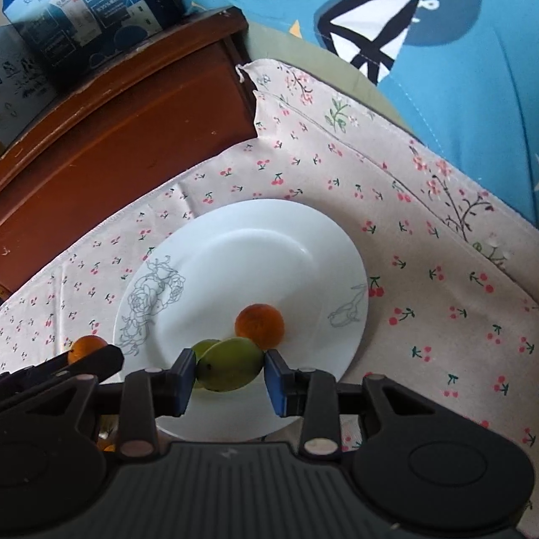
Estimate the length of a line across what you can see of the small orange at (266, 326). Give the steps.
Actual size ~ 3.1 cm
Endpoints: (240, 313), (283, 336)
Size in the image = sqrt((283 - 240)**2 + (336 - 313)**2) = 49 px
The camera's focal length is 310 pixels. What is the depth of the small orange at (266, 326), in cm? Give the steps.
Depth = focal length * actual size / size in the image = 310 * 3.1 / 49 = 19.6 cm
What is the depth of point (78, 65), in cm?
40.1
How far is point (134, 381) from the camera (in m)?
0.09
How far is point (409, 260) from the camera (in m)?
0.20
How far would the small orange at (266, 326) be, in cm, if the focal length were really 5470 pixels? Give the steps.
Depth = focal length * actual size / size in the image = 5470 * 3.1 / 49 = 346.1 cm
